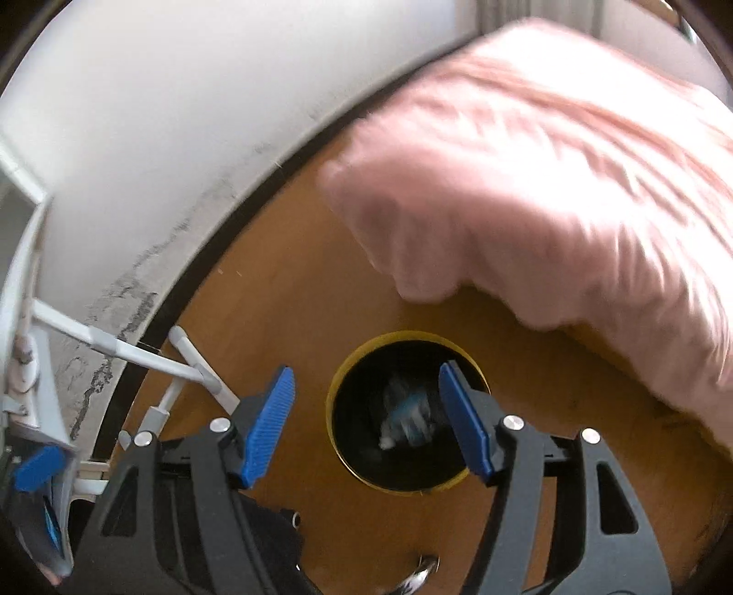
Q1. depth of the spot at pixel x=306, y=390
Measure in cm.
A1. About 69.8 centimeters.

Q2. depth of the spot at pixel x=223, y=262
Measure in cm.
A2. About 92.7 centimeters.

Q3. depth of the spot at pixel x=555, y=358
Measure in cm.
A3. About 61.4 centimeters.

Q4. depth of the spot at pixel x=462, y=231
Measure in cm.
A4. About 30.9 centimeters.

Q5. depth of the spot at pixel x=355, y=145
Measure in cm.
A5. About 38.2 centimeters.

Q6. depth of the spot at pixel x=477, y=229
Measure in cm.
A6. About 29.8 centimeters.

